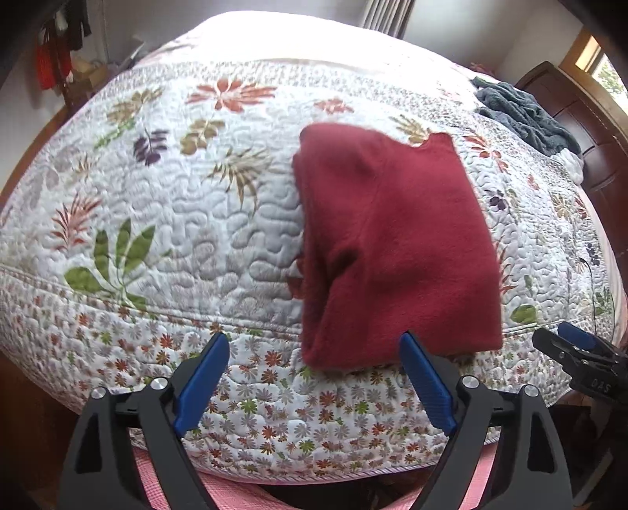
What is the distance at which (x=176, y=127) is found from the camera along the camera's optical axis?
0.273 metres

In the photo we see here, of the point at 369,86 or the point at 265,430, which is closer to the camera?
the point at 265,430

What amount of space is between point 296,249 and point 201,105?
1.041ft

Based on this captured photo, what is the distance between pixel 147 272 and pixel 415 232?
0.260 metres

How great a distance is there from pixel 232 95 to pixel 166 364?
0.439 m

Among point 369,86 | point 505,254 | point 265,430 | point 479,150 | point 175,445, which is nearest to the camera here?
point 175,445

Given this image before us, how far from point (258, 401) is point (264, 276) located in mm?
111

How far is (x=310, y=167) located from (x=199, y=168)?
5.69 inches

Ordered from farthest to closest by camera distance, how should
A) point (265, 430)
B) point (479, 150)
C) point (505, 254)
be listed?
point (479, 150)
point (505, 254)
point (265, 430)

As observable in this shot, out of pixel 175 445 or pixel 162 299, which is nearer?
pixel 175 445

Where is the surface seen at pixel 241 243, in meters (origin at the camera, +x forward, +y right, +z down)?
(0.223, -0.069, -0.023)

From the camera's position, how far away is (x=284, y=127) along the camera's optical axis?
317mm

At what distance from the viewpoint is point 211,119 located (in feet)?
0.972

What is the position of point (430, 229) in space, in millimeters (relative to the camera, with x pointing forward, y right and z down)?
(218, 116, -38)

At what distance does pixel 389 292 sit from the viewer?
19.2 centimetres

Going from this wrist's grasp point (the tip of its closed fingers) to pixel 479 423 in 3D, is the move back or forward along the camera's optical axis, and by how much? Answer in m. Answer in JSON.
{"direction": "back", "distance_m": 0.080}

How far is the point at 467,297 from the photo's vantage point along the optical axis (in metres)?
0.201

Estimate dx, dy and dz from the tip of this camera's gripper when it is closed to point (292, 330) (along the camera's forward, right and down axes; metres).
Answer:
(0.075, -0.018, 0.021)

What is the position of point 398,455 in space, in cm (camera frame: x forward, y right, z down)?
(18.0, 8.8, 19.3)

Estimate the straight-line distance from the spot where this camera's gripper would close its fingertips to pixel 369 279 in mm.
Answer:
70

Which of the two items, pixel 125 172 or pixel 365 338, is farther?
pixel 125 172

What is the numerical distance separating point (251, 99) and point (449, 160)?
346 millimetres

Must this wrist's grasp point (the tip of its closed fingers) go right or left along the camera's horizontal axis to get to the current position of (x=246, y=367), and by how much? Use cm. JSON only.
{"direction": "left", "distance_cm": 5.6}

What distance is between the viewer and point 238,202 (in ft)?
0.794

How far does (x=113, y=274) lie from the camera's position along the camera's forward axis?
0.175 meters

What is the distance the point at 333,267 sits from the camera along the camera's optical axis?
17.8cm

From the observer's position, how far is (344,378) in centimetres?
19.7
